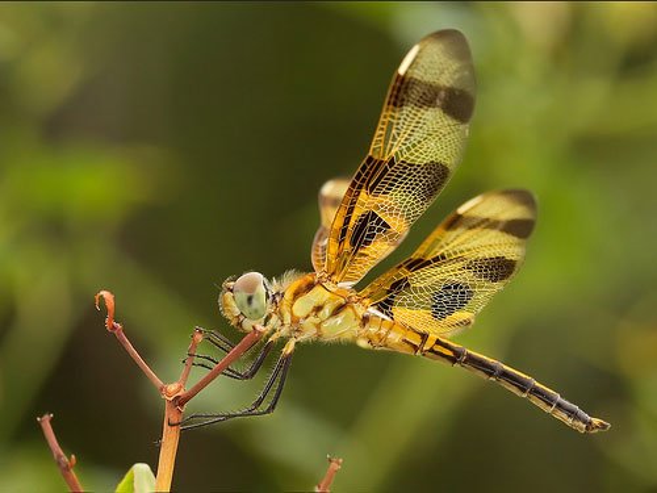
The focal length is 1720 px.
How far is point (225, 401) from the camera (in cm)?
17.9
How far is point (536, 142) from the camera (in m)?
0.190
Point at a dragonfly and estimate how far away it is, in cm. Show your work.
Position in the image: (379, 230)
Opposite edges: (268, 412), (469, 49)
Span in the image = √((469 - 268)² + (412 - 49)²) = 415 px
True span ≈ 3.9 cm
Distance from the camera = focal length × true span / span in the image = 1720 × 3.9 / 415 = 16.2 cm
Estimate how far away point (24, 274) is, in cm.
18.3
